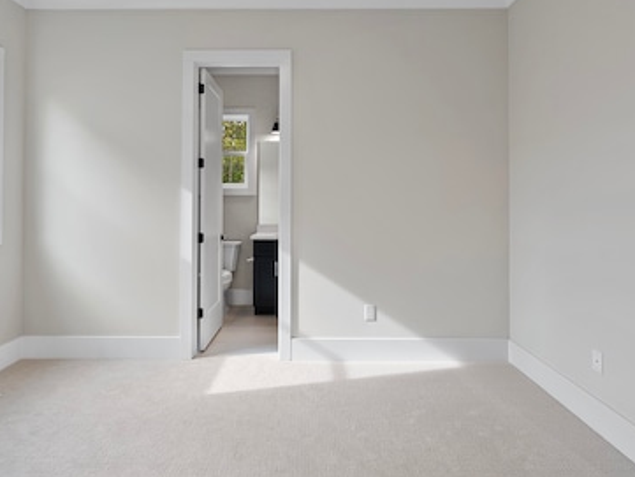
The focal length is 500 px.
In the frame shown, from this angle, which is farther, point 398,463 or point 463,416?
point 463,416

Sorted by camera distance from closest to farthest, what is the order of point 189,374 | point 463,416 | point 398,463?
1. point 398,463
2. point 463,416
3. point 189,374

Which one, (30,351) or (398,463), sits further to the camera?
(30,351)

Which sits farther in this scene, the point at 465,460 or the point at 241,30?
the point at 241,30

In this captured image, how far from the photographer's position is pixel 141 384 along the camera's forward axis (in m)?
3.24

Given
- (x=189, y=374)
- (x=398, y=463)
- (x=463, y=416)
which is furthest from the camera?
(x=189, y=374)

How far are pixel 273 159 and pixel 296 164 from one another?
184cm

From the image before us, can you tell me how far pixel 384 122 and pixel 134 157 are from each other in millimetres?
1849

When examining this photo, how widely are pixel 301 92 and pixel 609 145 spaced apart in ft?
6.64

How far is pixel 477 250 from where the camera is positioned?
3714mm

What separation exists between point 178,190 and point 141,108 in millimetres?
667

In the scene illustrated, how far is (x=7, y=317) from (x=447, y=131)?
11.2ft

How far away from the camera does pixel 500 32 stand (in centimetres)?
359

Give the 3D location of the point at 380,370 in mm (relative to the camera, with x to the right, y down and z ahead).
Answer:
(433, 900, 3577)

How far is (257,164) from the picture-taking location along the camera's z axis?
5483 mm

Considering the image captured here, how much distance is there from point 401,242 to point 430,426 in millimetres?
1378

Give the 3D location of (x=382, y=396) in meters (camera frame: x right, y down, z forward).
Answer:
(0.38, 0.94, 3.11)

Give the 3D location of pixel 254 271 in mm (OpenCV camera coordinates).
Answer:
(-649, 325, 5128)

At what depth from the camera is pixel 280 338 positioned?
12.2 ft

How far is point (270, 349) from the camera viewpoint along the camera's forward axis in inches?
158

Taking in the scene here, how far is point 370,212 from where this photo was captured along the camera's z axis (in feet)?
12.1

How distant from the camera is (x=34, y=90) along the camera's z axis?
357 centimetres

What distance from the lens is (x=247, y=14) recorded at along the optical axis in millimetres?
3565
